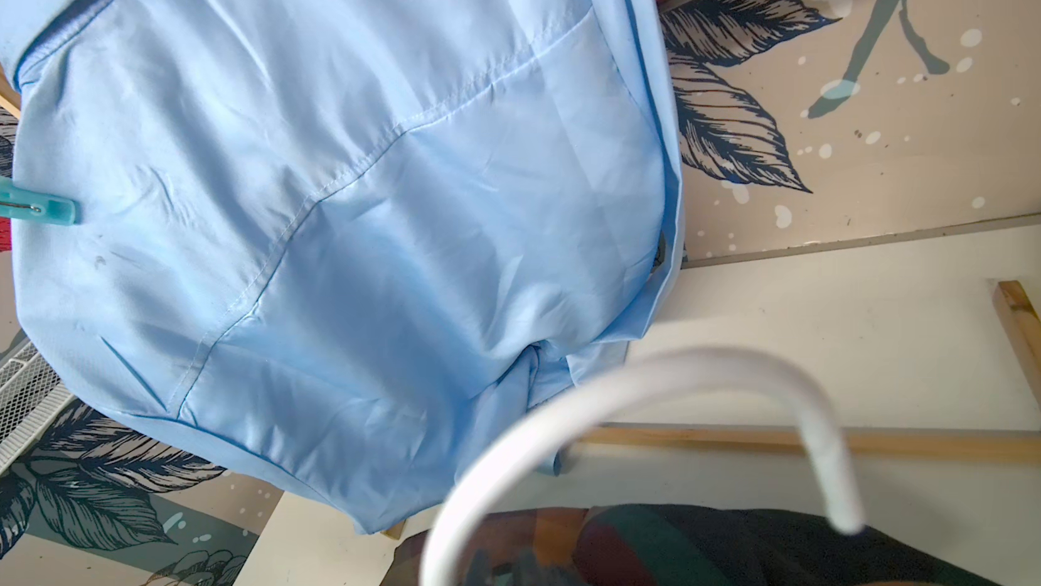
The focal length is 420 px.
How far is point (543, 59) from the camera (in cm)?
24.3
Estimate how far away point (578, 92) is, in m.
0.26
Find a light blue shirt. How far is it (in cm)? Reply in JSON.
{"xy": [365, 158], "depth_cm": 24.8}
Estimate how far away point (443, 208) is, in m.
0.29
